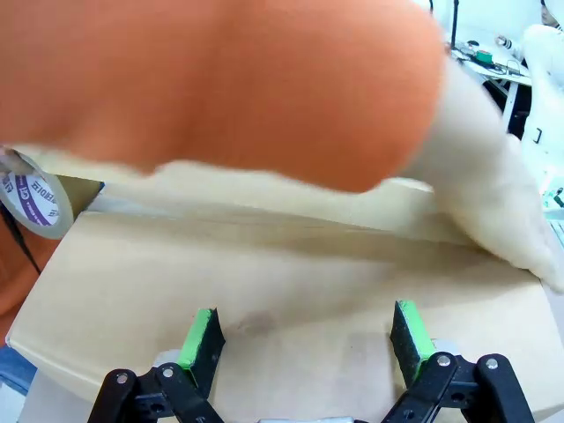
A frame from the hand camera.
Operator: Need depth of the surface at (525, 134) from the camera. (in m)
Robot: About 0.547 m from the camera.
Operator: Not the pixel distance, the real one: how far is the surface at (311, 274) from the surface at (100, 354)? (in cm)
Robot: They're about 12.2 cm apart.
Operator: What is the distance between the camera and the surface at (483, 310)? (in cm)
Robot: It's 14.3 cm away.
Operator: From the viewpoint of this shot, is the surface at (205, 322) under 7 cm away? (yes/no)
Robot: No
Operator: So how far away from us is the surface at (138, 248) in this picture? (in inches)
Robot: It's roughly 7.5 in from the lens.
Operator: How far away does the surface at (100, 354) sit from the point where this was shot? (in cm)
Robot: It's about 13.5 cm away.
